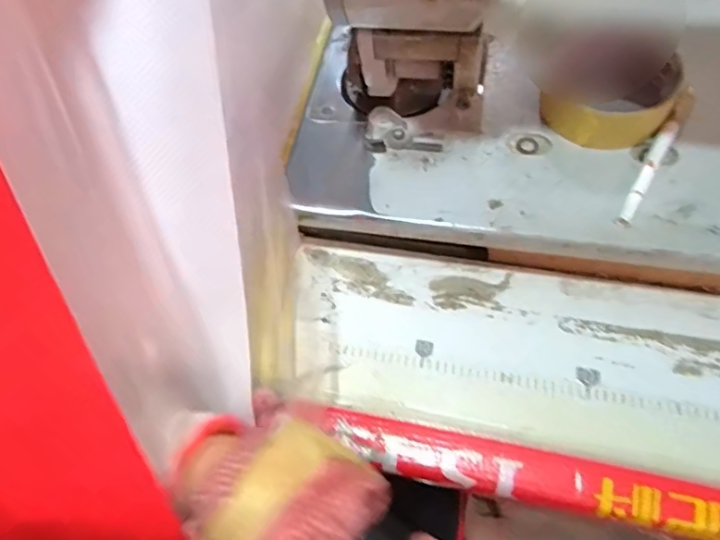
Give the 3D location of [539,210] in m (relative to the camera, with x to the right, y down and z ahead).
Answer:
(0.108, -0.036, 0.331)

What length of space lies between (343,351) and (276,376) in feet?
0.155

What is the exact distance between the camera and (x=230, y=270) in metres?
0.301

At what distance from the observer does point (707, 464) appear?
11.91 inches

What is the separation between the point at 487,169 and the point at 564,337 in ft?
0.386

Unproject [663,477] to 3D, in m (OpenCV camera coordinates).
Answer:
(0.167, 0.114, 0.301)

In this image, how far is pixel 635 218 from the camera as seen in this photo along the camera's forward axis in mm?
321

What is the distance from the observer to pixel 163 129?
26.0 centimetres

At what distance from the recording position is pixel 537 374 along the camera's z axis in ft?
1.108

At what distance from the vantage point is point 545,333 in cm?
35.1

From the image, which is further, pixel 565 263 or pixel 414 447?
pixel 565 263

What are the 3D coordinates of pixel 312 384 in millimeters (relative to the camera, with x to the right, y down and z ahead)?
(-30, 72, 343)

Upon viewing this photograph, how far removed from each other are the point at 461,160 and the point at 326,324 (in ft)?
0.461

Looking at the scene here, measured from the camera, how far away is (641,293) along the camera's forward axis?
0.356m

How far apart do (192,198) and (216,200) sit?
0.041ft

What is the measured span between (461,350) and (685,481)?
0.457 ft

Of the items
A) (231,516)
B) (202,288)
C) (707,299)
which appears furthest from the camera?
(707,299)

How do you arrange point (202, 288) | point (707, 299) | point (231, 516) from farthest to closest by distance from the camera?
1. point (707, 299)
2. point (202, 288)
3. point (231, 516)

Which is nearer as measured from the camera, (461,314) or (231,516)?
(231,516)

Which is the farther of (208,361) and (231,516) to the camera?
(208,361)

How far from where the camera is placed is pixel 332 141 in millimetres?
383

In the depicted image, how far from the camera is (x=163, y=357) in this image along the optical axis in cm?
29.3

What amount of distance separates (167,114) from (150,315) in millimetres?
103
